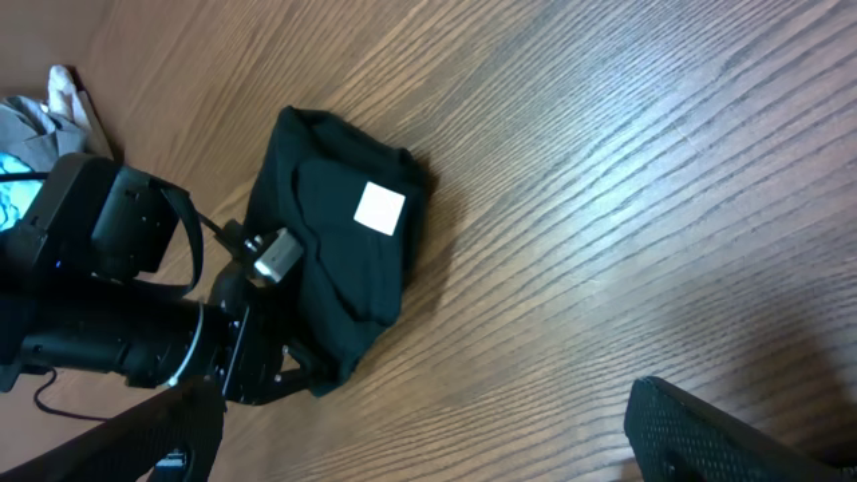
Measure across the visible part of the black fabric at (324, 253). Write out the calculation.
Real size ~ 19.1 cm
Edge pixels: (295, 357), (360, 132)
Size in pixels = sqrt((360 - 295)**2 + (357 - 132)**2) = 234 px
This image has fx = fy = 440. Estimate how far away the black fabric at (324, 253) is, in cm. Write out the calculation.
Depth = focal length * real size / size in pixels = 440 * 19.1 / 234 = 35.9 cm
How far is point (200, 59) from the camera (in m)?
0.491
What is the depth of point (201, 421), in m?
0.086
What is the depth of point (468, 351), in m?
0.326
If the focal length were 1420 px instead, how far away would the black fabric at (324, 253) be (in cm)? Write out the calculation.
Depth = focal length * real size / size in pixels = 1420 * 19.1 / 234 = 115.9 cm
